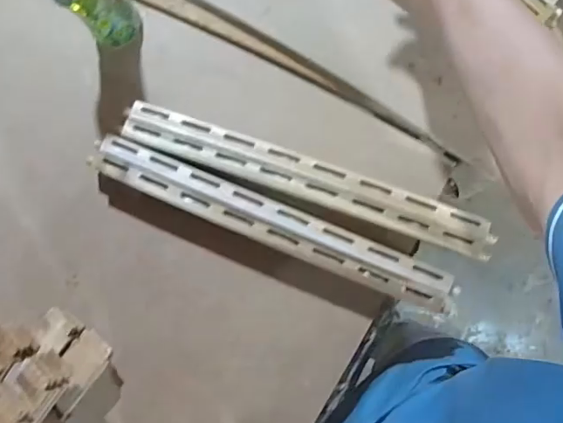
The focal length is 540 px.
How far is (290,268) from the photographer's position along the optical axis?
0.61 meters

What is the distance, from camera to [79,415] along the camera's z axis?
613 mm

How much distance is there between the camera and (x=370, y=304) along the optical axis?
606 mm

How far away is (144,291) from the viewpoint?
61.2cm

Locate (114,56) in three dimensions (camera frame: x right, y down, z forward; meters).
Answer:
(-0.214, -0.196, 0.638)

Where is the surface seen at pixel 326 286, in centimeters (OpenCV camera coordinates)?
(5.1, 8.6, 60.7)

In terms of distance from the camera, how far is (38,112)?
65.2 centimetres

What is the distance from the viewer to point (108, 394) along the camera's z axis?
61.1cm

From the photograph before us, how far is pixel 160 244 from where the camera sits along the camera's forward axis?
61.9 cm

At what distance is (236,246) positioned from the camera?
61.0cm

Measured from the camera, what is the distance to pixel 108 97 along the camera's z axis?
0.65 meters
